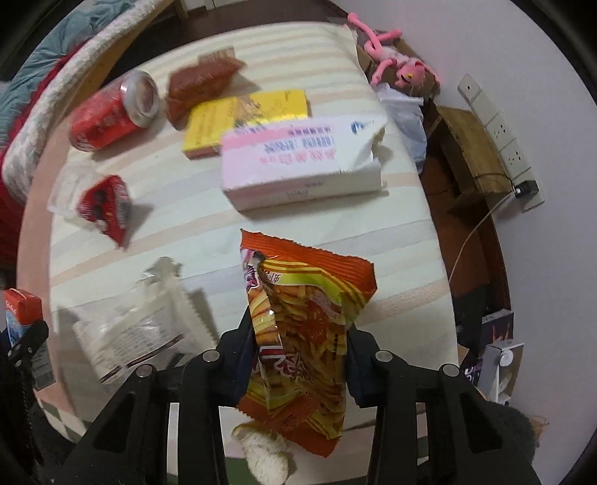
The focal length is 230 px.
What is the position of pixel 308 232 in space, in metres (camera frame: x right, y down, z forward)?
(0.008, -0.013, 0.148)

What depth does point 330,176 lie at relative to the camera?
0.123 meters

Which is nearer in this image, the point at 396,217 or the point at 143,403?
the point at 143,403

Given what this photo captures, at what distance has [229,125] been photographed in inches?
6.02

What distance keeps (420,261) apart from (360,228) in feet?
0.160

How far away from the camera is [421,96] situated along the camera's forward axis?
0.547 m

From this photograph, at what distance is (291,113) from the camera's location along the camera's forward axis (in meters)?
0.153

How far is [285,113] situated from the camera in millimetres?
154

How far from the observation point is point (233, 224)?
0.150 m

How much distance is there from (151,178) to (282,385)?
18.4cm

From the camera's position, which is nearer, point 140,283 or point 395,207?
point 140,283

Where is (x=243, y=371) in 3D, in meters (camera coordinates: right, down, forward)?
(-0.019, 0.042, 0.075)

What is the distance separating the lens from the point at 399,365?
0.224 ft

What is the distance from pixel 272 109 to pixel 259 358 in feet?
0.556

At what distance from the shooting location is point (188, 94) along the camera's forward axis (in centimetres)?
15.1

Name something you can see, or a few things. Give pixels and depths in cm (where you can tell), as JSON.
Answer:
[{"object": "pink plush toy", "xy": [395, 64]}, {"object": "brown wrapper", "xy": [197, 86], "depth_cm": 14.9}, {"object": "pink tissue pack", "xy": [298, 163], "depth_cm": 12.1}, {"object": "yellow box", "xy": [246, 119], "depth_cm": 15.3}, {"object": "white wrapper", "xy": [138, 328], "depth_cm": 10.9}, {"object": "red wrapper", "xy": [106, 208], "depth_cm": 12.5}]

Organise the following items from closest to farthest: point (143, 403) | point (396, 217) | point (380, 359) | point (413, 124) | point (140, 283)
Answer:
point (143, 403) < point (380, 359) < point (140, 283) < point (396, 217) < point (413, 124)

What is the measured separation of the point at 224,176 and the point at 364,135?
8.7 centimetres
